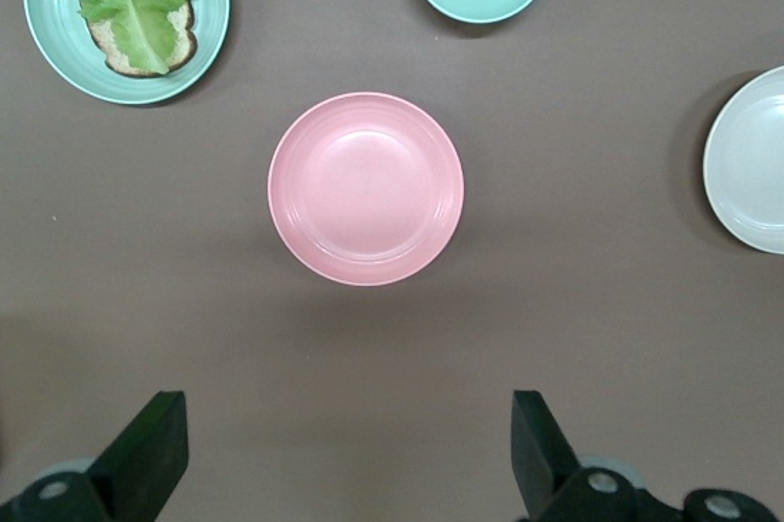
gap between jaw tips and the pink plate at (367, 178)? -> 42.1 cm
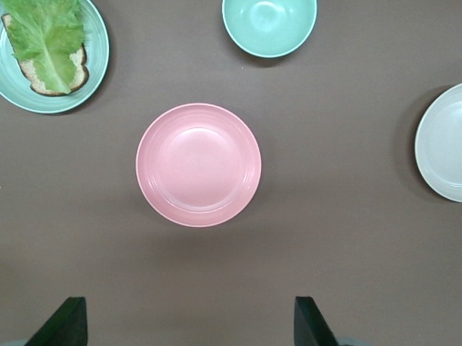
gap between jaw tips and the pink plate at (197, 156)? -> 42.1 cm
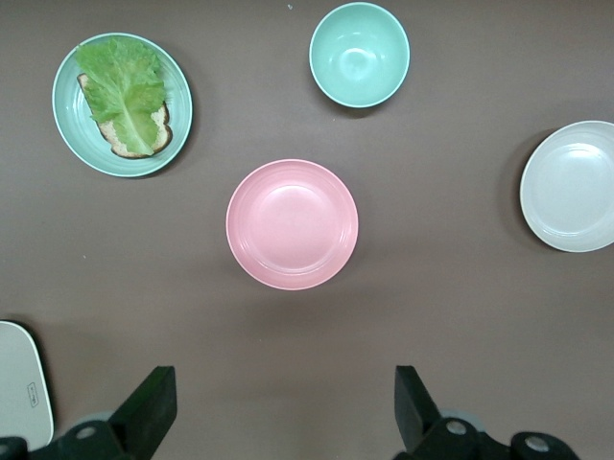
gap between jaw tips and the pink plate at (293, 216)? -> 42.2 cm
